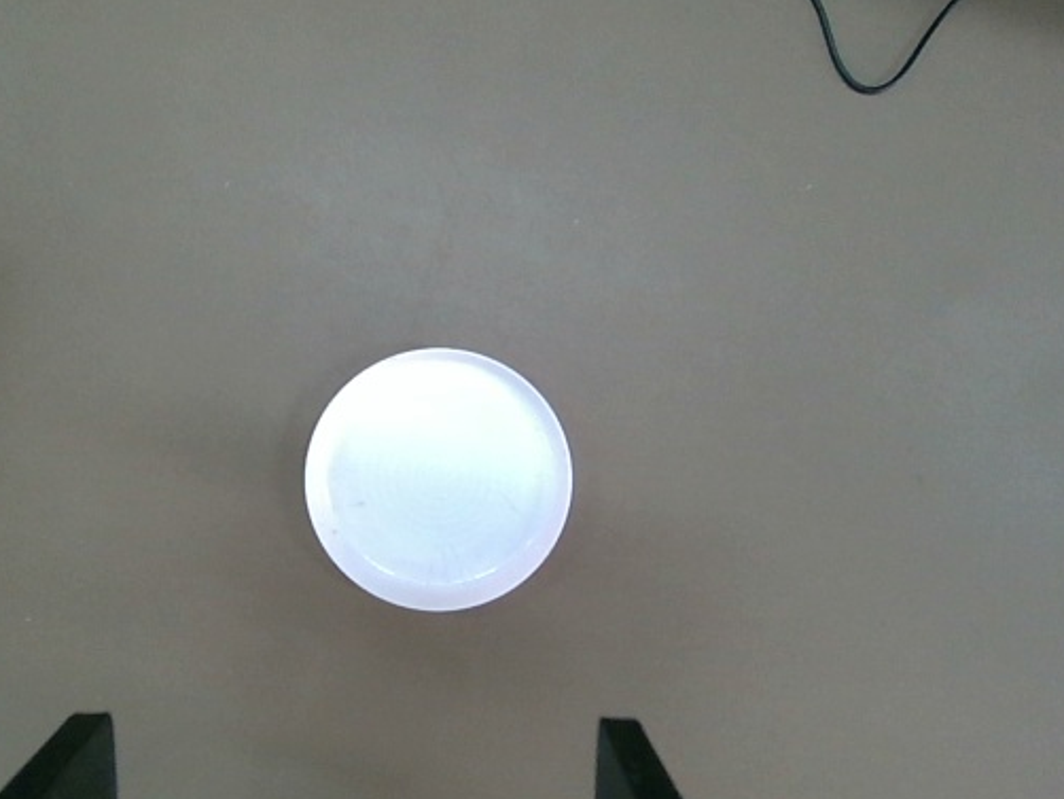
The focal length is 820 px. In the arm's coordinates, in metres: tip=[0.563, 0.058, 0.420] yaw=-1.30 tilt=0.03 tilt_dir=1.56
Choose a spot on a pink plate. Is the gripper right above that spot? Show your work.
Pink plate: pixel (435, 475)
Where the gripper would land: (412, 459)
Error right in the image ≈ 0.016 m
Error up in the image ≈ -0.012 m
Image right, in the arm's axes = (cos(yaw), sin(yaw)) = (cos(-1.30), sin(-1.30)) = (0.267, -0.964)
Image up, in the arm's axes = (-sin(yaw), cos(yaw)) = (0.964, 0.267)
Move = error right × image right + error up × image up = 0.016 × (0.267, -0.964) + (-0.012) × (0.964, 0.267) = (-0.007, -0.019) m
New position = tip + move = (0.563, 0.058) + (-0.007, -0.019) = (0.556, 0.039) m
Distance to move = √((-0.007)² + (-0.019)²) = 0.02025 m
Lined up (within 0.02 m)? 0.02025 ≥ 0.02, so no
